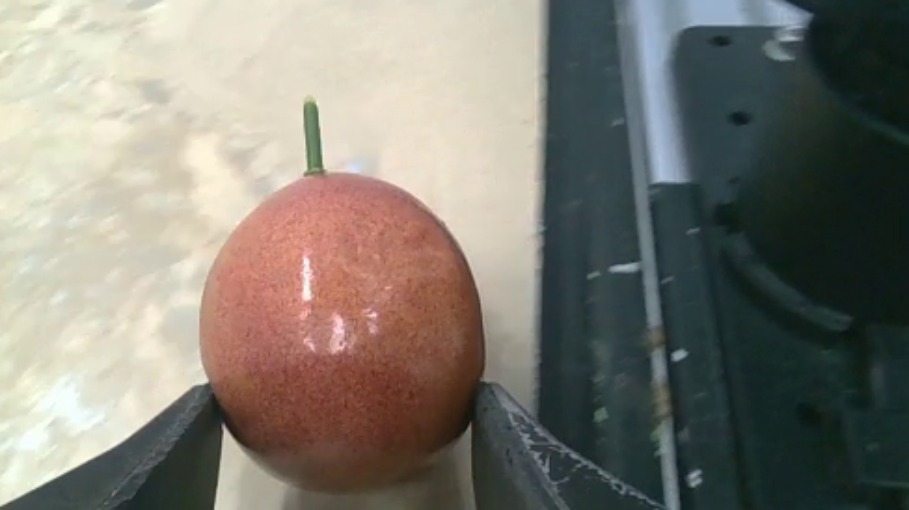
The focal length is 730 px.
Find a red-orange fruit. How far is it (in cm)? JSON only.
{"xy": [343, 343], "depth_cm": 11.7}
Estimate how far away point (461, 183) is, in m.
0.23
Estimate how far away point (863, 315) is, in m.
0.16
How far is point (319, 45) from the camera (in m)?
0.28
